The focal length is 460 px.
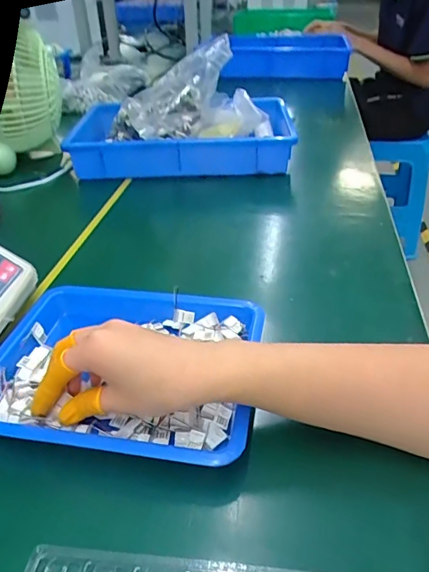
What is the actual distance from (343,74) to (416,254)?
91.8 centimetres

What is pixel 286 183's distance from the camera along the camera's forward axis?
734mm

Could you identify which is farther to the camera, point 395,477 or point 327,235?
point 327,235

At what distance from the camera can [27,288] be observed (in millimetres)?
461

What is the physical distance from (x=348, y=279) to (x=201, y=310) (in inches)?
6.83

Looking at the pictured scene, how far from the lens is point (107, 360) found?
302mm

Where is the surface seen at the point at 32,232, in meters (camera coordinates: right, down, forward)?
(-0.286, -0.084, 0.722)

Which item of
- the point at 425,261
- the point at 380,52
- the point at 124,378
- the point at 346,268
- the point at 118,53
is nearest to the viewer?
the point at 124,378

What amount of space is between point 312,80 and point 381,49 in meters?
0.494

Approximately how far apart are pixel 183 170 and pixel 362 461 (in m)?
0.528

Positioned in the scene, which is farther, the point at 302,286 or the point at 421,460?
the point at 302,286

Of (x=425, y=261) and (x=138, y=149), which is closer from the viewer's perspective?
(x=138, y=149)

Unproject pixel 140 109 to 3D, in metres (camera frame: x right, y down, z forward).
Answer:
(-0.132, -0.316, 0.822)

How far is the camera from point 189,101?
0.834 meters

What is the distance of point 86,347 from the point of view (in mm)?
304

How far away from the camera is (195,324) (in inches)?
16.51

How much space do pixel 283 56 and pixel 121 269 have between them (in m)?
0.785

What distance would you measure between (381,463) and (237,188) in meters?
0.491

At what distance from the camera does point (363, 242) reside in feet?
1.753

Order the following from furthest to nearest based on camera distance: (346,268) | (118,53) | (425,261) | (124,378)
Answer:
(425,261) > (118,53) > (346,268) > (124,378)

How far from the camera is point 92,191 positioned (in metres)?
0.780

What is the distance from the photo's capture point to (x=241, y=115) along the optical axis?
0.811 metres

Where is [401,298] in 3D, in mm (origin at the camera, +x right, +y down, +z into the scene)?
(192, 12, 473)
